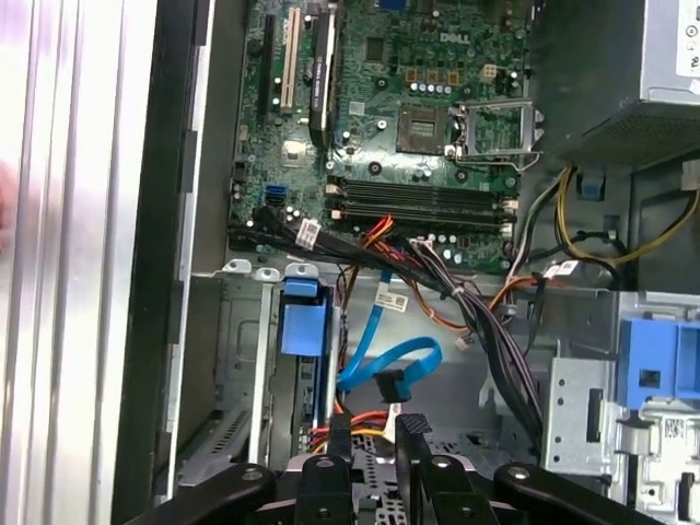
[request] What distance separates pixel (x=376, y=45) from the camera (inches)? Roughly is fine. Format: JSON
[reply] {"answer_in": 15}
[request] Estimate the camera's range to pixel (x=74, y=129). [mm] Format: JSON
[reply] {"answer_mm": 387}
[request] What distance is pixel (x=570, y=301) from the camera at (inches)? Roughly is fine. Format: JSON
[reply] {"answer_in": 11}
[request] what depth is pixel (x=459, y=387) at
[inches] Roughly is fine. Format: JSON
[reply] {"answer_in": 15}
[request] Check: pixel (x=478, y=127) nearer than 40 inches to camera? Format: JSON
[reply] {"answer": true}
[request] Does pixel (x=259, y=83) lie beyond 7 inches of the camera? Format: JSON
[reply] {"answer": true}
